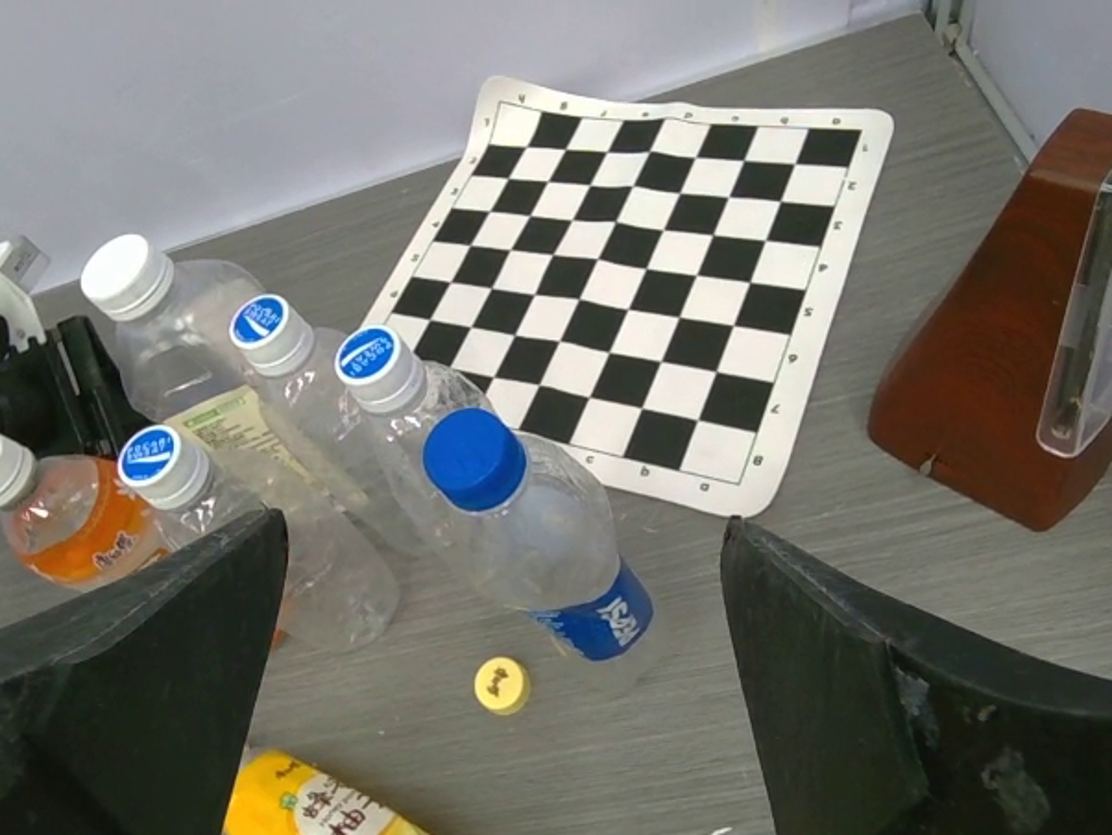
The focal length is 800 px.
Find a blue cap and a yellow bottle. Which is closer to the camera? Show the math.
Blue cap: at (473, 453), depth ≈ 25.3 cm
Yellow bottle: at (311, 832), depth ≈ 39.1 cm
Depths: 25.3 < 39.1
Closer: blue cap
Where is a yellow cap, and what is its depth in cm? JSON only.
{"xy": [501, 682], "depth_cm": 44.4}
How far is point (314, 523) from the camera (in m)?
0.41
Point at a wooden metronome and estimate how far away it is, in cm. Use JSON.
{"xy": [1002, 396], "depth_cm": 36.2}
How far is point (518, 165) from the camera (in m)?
0.66
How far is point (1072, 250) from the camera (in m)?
0.29
